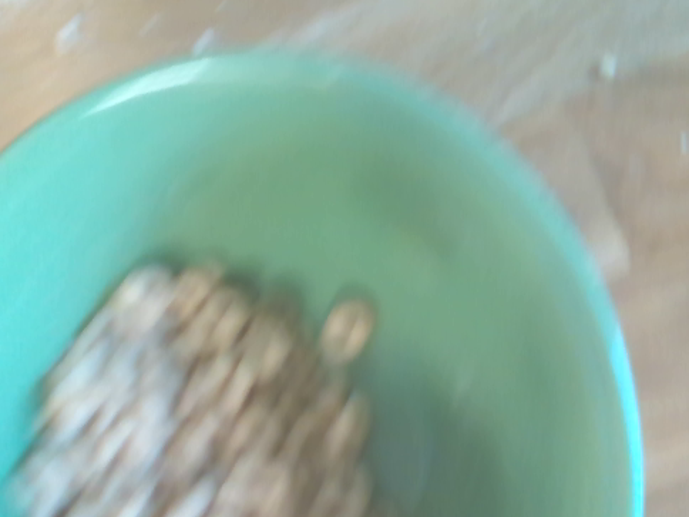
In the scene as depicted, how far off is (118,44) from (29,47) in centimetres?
2.9

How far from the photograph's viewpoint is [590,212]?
0.23 m

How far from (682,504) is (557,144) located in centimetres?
9.6

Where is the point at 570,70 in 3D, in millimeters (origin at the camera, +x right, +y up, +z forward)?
(62, 52, 240)

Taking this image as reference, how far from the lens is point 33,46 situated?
0.876 ft

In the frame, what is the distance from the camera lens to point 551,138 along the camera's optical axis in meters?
0.24

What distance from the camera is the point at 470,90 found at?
0.24 metres

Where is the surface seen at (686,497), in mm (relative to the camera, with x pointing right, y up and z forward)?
(82, -58, 213)

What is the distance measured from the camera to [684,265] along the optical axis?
225 millimetres

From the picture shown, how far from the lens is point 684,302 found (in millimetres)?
223

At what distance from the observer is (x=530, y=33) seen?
24.4 cm

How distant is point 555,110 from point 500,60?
0.070 ft

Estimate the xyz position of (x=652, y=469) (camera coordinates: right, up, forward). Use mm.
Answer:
(75, -51, 215)

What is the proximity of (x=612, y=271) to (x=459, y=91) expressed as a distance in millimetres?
65

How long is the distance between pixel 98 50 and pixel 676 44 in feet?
0.55

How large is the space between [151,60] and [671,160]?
15.1 centimetres

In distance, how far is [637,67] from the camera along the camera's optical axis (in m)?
0.24

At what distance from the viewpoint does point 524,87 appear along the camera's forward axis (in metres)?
0.24
